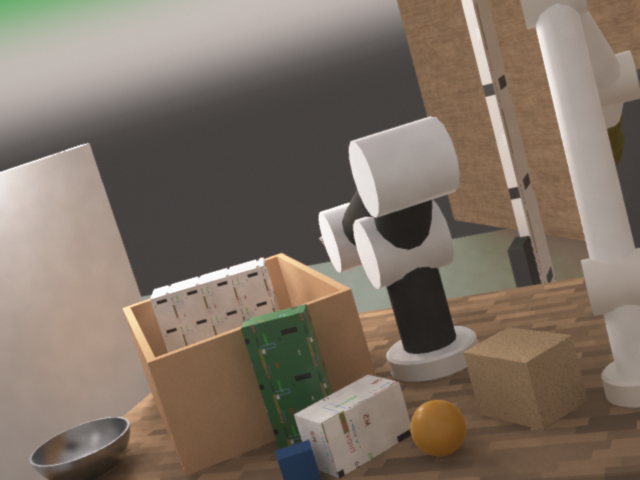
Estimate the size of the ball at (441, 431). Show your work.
True span ≈ 6.5 cm
Edges: (418, 408), (458, 447)
Span in pixels = √((458 − 418)² + (447 − 408)²) = 56 px
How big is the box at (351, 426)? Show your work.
True span ≈ 13.3 cm
Edges: (312, 448), (403, 399)
Span in pixels = √((403 − 312)² + (448 − 399)²) = 103 px
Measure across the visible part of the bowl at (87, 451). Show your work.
True span ≈ 13.7 cm
Edges: (35, 469), (129, 437)
Span in pixels = √((129 − 35)² + (469 − 437)²) = 99 px
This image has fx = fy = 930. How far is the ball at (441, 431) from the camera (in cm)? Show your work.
Distance from the camera = focal length × true span ÷ span in pixels = 930 × 6.5 ÷ 56 = 107.9 cm
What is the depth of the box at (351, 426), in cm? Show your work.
Distance from the camera = focal length × true span ÷ span in pixels = 930 × 13.3 ÷ 103 = 120.1 cm
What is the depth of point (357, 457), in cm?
114.9
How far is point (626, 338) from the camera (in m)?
1.087
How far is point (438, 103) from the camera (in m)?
6.085
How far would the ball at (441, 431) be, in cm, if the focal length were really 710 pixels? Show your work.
Distance from the camera = focal length × true span ÷ span in pixels = 710 × 6.5 ÷ 56 = 82.4 cm
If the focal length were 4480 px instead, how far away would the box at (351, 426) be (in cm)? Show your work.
Distance from the camera = focal length × true span ÷ span in pixels = 4480 × 13.3 ÷ 103 = 578.5 cm
